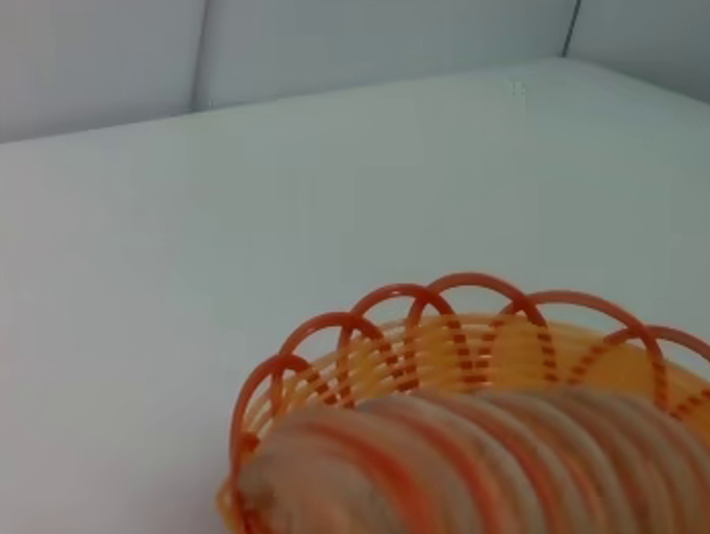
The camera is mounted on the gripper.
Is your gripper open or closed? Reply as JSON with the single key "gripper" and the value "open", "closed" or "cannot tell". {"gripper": "cannot tell"}
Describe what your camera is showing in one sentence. An orange and yellow basket with a looped rim sits on a plain white surface in front of pale grey panels, with a blurry, ribbed, tan and reddish object in the foreground.
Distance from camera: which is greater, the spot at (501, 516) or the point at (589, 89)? the point at (589, 89)
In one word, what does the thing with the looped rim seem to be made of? Plastic
